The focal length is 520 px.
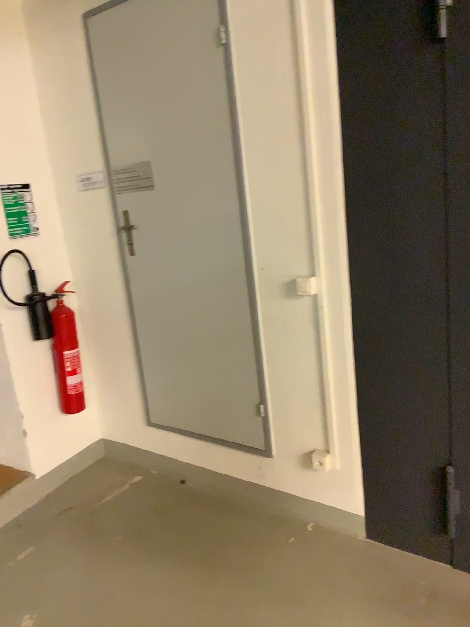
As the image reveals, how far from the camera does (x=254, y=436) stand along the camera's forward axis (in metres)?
2.49

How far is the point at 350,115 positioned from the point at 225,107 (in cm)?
54

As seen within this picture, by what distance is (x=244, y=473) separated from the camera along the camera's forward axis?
8.62ft

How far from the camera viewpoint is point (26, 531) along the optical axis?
2.57 meters

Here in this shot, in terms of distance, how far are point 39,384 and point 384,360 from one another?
73.4 inches

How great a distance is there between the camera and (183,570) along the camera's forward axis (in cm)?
221

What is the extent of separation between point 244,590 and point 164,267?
1.47 m

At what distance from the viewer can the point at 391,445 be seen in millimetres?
2094

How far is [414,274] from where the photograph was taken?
1.88m

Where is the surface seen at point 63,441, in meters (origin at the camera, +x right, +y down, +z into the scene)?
(-1.00, 0.79, 3.05)

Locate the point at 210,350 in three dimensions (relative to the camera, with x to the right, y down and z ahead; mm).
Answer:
(-114, 212, 2527)

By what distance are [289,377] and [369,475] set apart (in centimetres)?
53

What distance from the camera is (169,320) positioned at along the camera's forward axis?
2.65 meters

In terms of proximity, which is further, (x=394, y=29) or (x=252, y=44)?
(x=252, y=44)

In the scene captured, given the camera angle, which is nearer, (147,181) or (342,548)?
(342,548)

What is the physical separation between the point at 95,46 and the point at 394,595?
2.71m

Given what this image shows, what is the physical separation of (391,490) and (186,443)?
3.74 ft

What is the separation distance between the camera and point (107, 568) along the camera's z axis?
2266 mm

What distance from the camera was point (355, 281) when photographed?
203 centimetres

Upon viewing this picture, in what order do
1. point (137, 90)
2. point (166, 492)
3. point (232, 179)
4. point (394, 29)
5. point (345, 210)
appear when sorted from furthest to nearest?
point (166, 492)
point (137, 90)
point (232, 179)
point (345, 210)
point (394, 29)

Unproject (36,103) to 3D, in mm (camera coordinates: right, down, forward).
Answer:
(-1069, -1104, 2822)

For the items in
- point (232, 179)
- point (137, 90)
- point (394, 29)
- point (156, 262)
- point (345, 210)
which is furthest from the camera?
point (156, 262)

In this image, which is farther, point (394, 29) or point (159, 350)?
point (159, 350)
